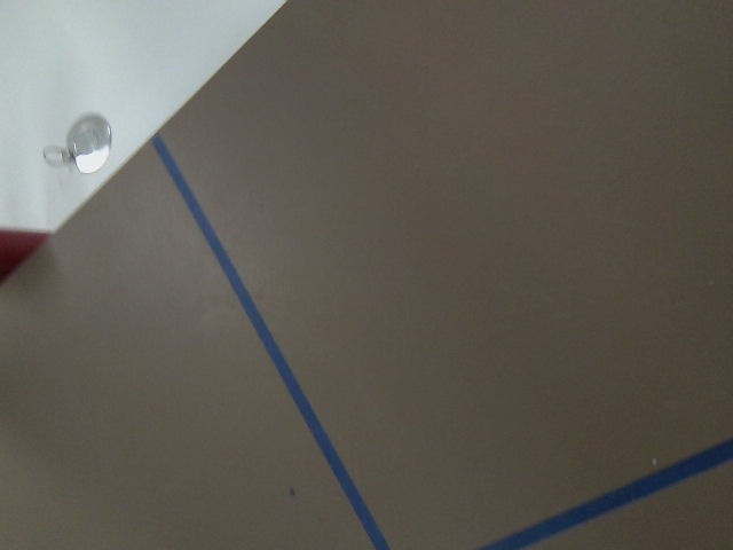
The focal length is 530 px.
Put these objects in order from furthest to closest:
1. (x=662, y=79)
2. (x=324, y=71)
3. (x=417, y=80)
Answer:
1. (x=324, y=71)
2. (x=417, y=80)
3. (x=662, y=79)

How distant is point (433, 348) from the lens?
349mm

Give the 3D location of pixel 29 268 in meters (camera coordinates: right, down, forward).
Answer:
(-0.303, -0.008, 0.476)

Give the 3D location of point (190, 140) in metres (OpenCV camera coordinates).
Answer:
(-0.137, -0.107, 0.414)

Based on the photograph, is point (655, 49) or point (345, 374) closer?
point (655, 49)

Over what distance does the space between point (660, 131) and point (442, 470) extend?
24.4cm

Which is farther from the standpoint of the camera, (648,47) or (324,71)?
(324,71)

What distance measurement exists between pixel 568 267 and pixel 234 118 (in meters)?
0.26

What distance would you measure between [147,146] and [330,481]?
0.30 m

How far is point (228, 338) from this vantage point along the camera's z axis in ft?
1.32

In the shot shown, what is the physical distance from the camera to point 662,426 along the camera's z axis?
0.994 ft

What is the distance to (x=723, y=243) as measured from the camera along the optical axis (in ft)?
0.96

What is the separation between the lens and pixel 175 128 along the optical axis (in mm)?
419

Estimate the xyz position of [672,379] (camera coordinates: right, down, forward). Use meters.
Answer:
(0.174, 0.058, 0.301)

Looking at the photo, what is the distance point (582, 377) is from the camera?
12.49 inches

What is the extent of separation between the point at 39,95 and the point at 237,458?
18.44 inches

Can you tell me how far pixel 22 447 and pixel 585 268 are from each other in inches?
19.57

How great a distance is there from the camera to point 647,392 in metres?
0.30

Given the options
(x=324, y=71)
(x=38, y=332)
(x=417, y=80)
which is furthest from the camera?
(x=38, y=332)

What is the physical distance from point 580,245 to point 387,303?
126mm

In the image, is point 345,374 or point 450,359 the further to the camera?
point 345,374

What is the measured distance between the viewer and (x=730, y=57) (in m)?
0.29

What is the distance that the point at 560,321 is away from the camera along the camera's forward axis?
32.1 cm
